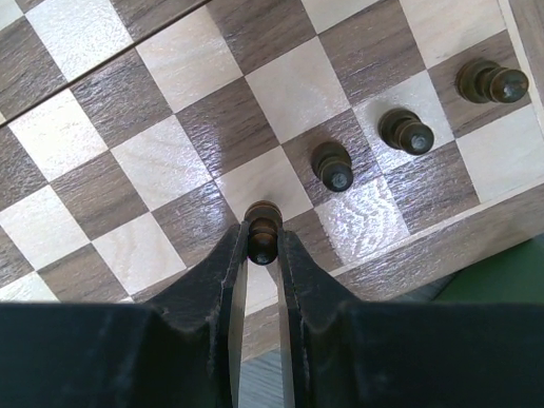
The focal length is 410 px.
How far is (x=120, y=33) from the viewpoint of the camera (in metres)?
0.148

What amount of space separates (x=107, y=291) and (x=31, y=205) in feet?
0.161

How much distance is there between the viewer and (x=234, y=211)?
17.0 centimetres

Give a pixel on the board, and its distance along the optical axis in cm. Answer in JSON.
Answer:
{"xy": [89, 33], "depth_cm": 14.8}

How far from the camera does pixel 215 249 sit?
0.120 meters

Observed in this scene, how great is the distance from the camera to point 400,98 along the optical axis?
0.154m

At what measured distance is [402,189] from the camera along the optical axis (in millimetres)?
166

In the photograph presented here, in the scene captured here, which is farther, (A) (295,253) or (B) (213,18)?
(B) (213,18)

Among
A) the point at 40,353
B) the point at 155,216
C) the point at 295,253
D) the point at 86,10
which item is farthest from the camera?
the point at 155,216

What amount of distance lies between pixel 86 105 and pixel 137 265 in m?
0.069

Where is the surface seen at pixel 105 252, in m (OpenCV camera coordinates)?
(-0.072, 0.021, 0.178)

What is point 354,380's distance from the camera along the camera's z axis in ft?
0.128

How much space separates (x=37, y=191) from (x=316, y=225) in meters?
0.116

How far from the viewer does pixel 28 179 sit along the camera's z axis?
0.548 ft

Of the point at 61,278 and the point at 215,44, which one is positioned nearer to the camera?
the point at 215,44

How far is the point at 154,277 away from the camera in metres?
0.181

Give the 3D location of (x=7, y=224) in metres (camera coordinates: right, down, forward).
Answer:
(-0.112, 0.008, 0.174)

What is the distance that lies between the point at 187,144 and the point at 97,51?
0.047m
